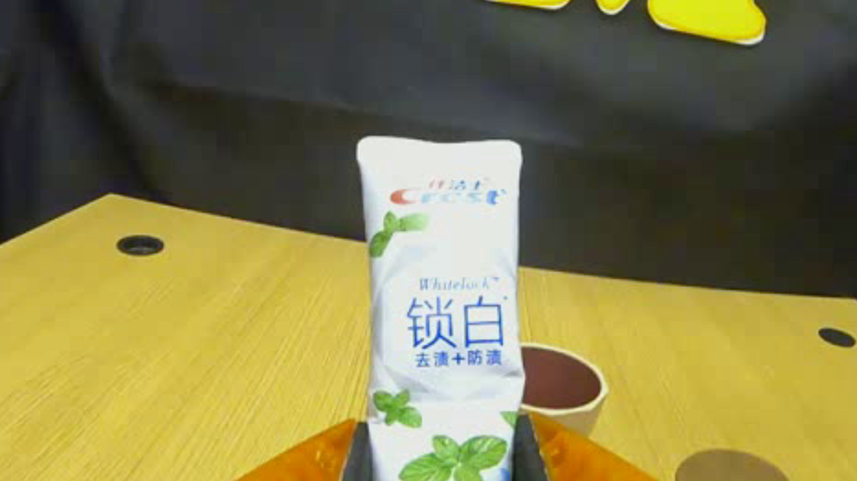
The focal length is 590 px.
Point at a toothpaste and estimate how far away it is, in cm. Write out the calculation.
Position in the image: (439, 186)
Endpoints: (369, 397), (522, 394)
Apparent size = √((522 − 369)² + (397 − 394)²) = 153 px
Physical size ≈ 3.5 cm
Depth = focal length × physical size ÷ apparent size = 590 × 3.5 ÷ 153 = 13.5 cm
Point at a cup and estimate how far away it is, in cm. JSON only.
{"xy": [562, 373], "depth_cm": 32.0}
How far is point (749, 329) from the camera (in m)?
0.552
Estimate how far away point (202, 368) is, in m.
0.379
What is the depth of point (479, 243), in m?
0.136
